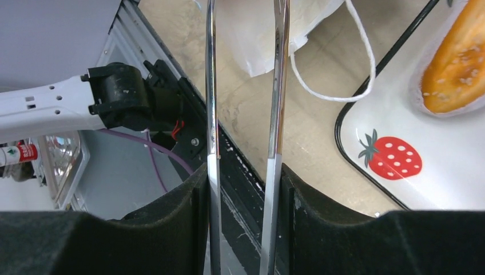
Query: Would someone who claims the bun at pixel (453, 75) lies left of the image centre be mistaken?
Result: Yes
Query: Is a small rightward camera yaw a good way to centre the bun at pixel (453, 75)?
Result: Yes
